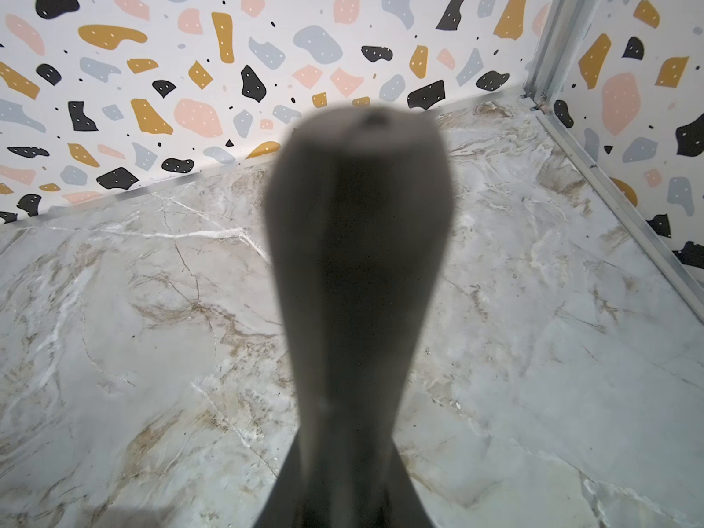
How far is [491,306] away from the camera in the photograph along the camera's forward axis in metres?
0.289

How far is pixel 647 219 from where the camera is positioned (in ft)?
1.184

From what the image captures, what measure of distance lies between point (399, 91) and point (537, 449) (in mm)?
429

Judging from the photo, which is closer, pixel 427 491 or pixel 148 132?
pixel 427 491

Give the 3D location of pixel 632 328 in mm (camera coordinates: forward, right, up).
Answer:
(264, 242, -52)

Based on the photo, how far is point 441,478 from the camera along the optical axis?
230 millimetres

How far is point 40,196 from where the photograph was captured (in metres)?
0.459

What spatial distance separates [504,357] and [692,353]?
14.4 cm

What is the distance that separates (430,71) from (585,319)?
35.2 centimetres

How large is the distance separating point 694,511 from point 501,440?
117 mm

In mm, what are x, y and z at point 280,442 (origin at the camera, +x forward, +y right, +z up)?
(256, -62, -144)

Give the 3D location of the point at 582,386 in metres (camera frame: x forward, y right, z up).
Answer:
(0.248, 0.188, -0.093)

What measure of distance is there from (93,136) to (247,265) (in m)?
0.297

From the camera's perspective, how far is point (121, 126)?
0.402 meters

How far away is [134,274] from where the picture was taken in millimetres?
368

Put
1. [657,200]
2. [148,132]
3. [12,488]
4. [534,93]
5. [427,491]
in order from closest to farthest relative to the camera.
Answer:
[427,491]
[12,488]
[657,200]
[148,132]
[534,93]

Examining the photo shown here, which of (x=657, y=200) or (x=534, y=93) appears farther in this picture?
(x=534, y=93)

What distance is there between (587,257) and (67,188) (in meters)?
0.712

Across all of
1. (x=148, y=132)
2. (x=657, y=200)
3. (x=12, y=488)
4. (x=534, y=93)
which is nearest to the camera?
(x=12, y=488)

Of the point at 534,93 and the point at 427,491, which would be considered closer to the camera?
the point at 427,491

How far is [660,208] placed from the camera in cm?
34.7

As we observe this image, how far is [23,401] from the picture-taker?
0.306m

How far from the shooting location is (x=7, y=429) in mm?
293
